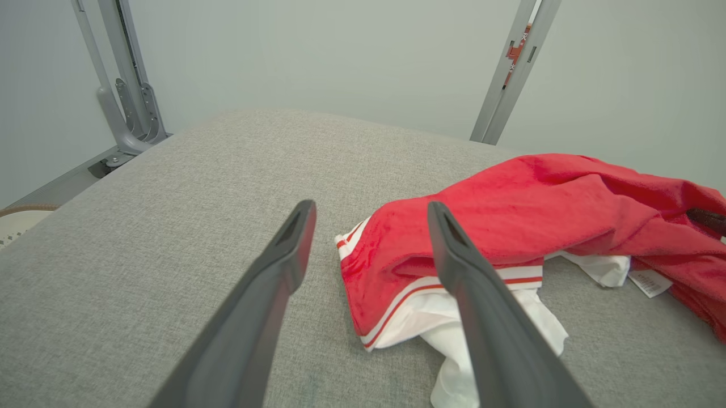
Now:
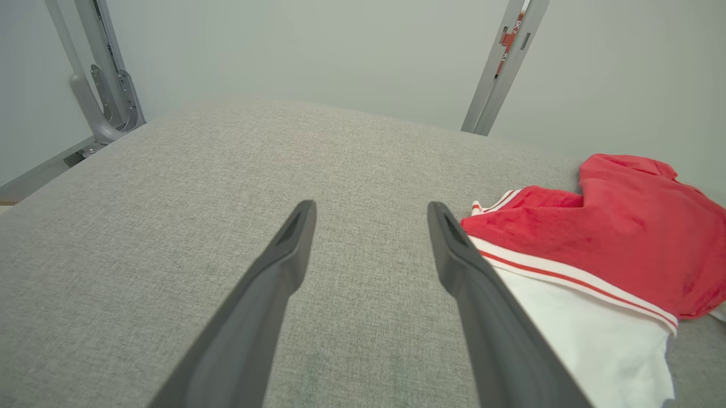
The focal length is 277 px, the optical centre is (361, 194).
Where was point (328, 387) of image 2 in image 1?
[354, 368]
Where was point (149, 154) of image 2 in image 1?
[182, 161]
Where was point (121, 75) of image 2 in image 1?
[144, 88]
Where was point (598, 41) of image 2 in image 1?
[602, 54]
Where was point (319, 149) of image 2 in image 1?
[338, 158]
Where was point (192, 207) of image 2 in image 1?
[225, 209]
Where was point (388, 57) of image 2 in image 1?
[398, 71]
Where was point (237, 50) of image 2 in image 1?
[255, 65]
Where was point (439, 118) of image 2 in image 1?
[448, 128]
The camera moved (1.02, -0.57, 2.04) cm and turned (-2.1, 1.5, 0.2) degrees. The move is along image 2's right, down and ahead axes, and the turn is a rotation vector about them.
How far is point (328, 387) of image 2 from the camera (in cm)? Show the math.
Match in image 1: (354, 368)
Lens distortion: small
With the camera's turn undone = (354, 368) rotated by (2.1, -1.5, -0.2) degrees = (348, 354)
Shift in y = 354 - 387 = -33 px
Pixels from centre = 354 - 194 = 160 px
Depth = (focal length * move down - pixels from centre * move ahead) / shift = (277 * (-0.57) - 160 * 2.04) / (-33) = (-157.89 - 326.4) / (-33) = -484.29 / (-33) = 14.7 cm
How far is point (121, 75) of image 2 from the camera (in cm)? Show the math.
Match in image 1: (144, 88)
Lens distortion: too large to triangulate
Estimated depth ~ 76.9 cm
